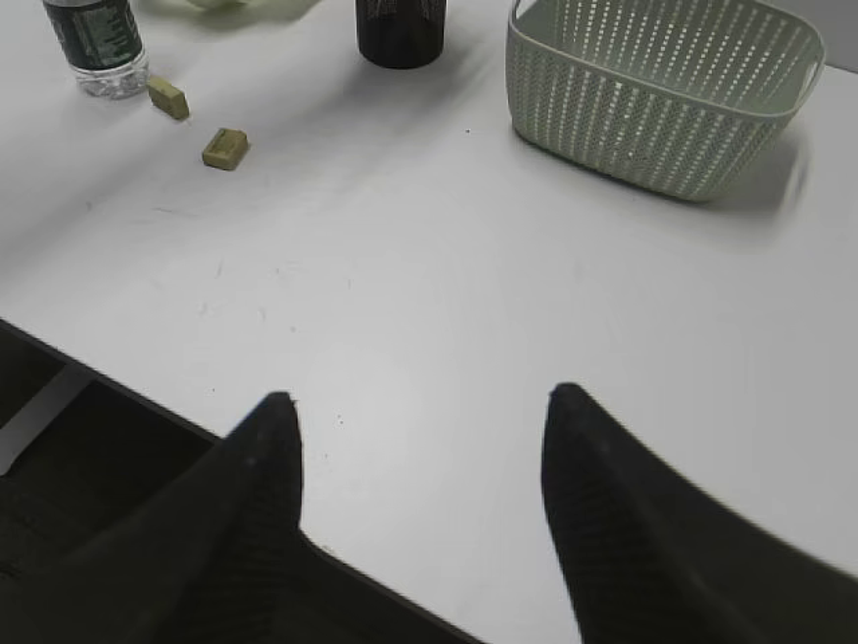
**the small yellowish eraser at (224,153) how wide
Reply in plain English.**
The width across the small yellowish eraser at (224,153) works out to 2.4 centimetres.

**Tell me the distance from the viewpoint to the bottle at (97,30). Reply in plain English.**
The range from the camera to the bottle at (97,30) is 48.6 centimetres.

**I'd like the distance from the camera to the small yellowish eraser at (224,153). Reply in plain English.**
The small yellowish eraser at (224,153) lies at roughly 47.9 centimetres from the camera.

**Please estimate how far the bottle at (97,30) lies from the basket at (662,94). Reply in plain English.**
The bottle at (97,30) and the basket at (662,94) are 40.3 centimetres apart.

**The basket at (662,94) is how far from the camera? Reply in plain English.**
The basket at (662,94) is at a depth of 41.8 centimetres.

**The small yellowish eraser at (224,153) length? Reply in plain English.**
The longest measurement of the small yellowish eraser at (224,153) is around 3.4 centimetres.

